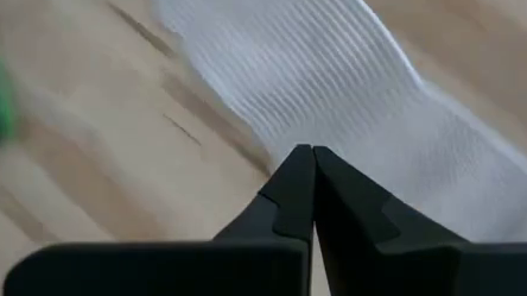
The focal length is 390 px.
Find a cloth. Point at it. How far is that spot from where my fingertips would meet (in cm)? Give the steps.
Where the fingertips would meet: pixel (313, 162), depth ≈ 10.9 cm
Cloth: pixel (296, 54), depth ≈ 17.3 cm
Forward = object depth - fingertip depth = 17.3 - 10.9 = 6.4 cm
Right of the fingertips ≈ -0.2 cm
Down from the fingertips ≈ -3.7 cm
Total distance = √(forward² + right² + down²) = √(6.4² + (-0.2)² + (-3.7)²) = 7.4 cm
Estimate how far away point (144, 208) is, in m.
0.21
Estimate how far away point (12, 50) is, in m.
0.22
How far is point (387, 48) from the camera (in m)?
0.16
